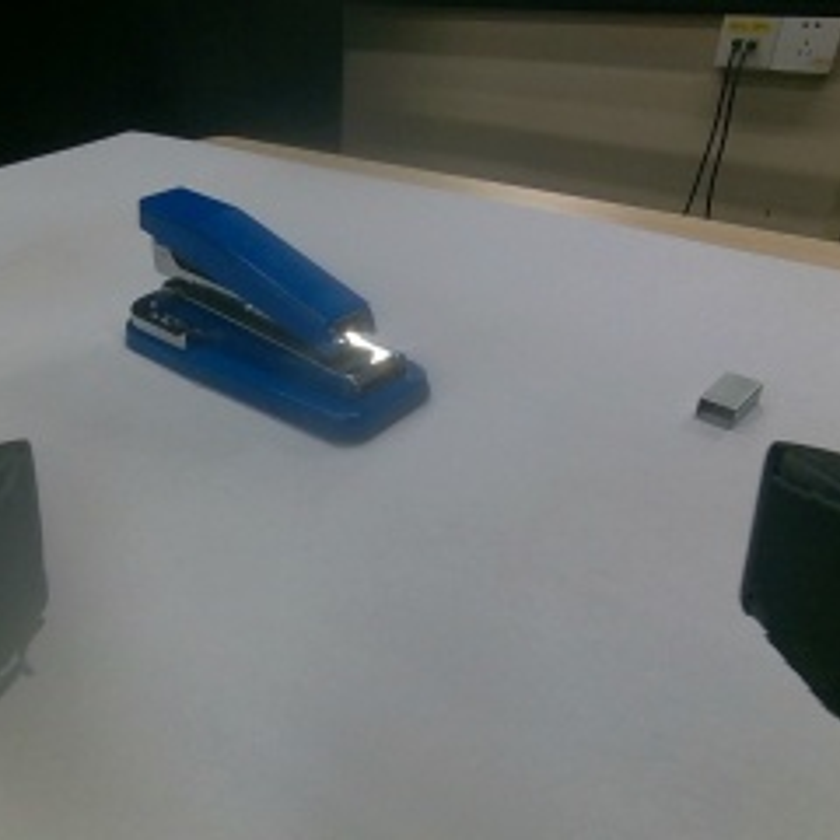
Would it be wrong to deny that the blue stapler is to the left of the small grey block at (733,393), from the camera's perspective?
yes

Would the small grey block at (733,393) survive a crop that discards the right half of the image?
no

Would nudging the camera leftward bring the blue stapler closer to the middle of the view?
yes

